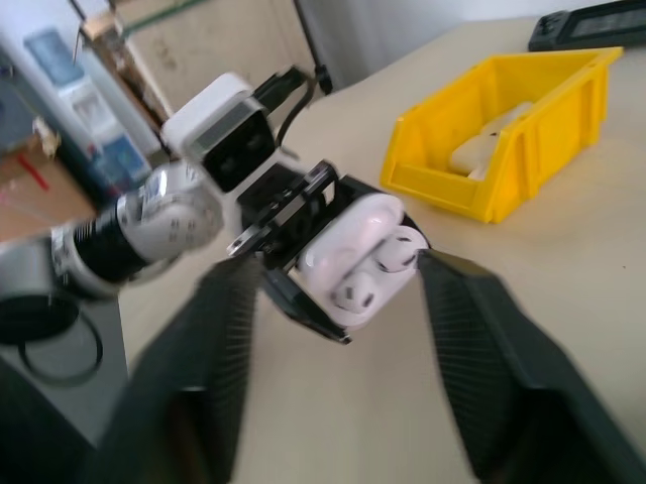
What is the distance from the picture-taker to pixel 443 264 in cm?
8.9

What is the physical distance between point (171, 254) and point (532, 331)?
0.279 meters

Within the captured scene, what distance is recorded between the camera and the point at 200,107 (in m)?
0.213

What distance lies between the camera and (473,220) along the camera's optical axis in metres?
0.343

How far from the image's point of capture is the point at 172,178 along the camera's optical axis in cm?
27.9

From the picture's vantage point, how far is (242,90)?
8.39 inches

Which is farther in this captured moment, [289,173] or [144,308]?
[144,308]

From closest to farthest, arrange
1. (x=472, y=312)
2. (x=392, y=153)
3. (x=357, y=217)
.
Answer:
1. (x=472, y=312)
2. (x=357, y=217)
3. (x=392, y=153)

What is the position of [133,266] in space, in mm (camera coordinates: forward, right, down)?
(303, -141, 19)

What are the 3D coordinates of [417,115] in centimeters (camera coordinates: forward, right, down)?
(36.1, 9.0, -11.6)

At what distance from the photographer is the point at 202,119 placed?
21.0cm

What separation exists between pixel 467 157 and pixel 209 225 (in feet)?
0.799

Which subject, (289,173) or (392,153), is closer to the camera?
(289,173)

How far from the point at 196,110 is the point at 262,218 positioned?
69 mm

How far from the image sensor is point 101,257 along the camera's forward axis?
0.955 ft

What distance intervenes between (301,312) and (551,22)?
641 mm

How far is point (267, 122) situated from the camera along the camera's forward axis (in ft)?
0.702

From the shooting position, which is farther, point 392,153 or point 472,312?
point 392,153

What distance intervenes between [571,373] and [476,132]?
0.406 meters

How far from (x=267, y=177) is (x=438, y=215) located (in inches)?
7.87

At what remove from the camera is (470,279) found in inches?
2.97

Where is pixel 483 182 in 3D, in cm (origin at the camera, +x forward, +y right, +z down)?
(29.8, 12.5, -4.6)

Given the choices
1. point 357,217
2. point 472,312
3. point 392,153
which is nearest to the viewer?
point 472,312
